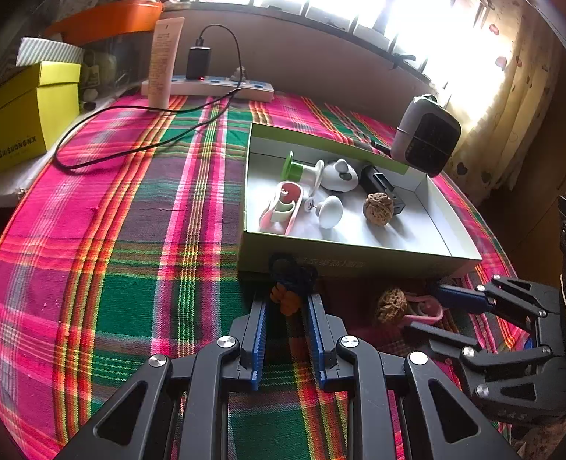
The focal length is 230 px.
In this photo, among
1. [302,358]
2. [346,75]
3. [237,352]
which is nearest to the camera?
[237,352]

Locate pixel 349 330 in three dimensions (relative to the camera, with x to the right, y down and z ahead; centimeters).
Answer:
(4.1, 6.2, 12.8)

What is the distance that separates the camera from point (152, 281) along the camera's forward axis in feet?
0.379

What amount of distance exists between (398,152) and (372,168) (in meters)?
0.141

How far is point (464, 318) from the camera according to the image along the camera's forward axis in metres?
0.158

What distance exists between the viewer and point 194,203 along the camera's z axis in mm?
164

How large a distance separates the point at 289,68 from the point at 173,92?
317mm

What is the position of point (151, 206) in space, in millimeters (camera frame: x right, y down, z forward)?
(-99, -19, 151)

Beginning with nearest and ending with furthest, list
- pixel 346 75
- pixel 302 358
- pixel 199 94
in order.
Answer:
1. pixel 302 358
2. pixel 199 94
3. pixel 346 75

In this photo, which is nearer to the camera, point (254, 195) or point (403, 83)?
point (254, 195)

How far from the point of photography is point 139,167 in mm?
176

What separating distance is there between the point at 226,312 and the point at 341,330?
0.065m

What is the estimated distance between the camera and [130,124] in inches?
8.79

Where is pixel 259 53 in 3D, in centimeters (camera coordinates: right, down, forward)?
(-6.0, -44.5, 44.5)

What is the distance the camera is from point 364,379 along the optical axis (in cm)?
5.6

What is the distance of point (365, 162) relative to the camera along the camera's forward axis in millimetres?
247

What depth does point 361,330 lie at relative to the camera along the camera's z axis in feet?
0.426

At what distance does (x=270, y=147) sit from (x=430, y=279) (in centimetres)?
20.4

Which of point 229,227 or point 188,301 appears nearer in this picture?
point 188,301

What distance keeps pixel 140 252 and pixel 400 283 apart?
192mm

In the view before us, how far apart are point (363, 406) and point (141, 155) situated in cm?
25.0

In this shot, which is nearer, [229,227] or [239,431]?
[239,431]

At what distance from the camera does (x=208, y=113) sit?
0.941ft
